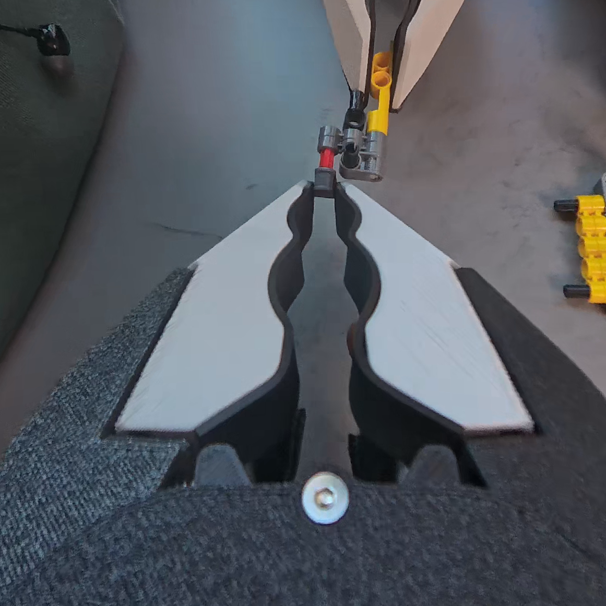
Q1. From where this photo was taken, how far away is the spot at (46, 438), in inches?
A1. Roughly 2.7 in from the viewpoint.

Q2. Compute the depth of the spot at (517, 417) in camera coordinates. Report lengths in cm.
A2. 6.7 cm or so.

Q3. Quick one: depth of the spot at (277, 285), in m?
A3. Somewhere near 0.095 m.

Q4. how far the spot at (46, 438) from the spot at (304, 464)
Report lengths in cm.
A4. Estimated: 11.0 cm.

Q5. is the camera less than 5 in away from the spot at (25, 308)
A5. Nope

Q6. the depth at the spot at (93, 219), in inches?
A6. Estimated at 8.1 in.

